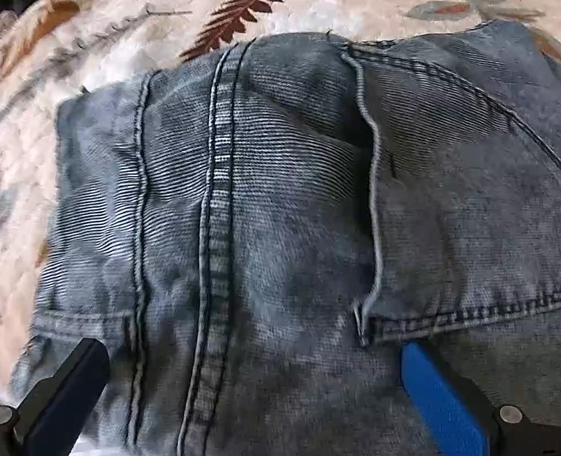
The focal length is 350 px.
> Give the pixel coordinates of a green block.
I'd need a view that shows the green block, and this one doesn't.
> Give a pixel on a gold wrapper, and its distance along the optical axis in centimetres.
I can't answer that: there isn't a gold wrapper in the photo.
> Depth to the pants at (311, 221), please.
I'd estimate 10.1 cm.
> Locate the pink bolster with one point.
I don't see any pink bolster in this image.
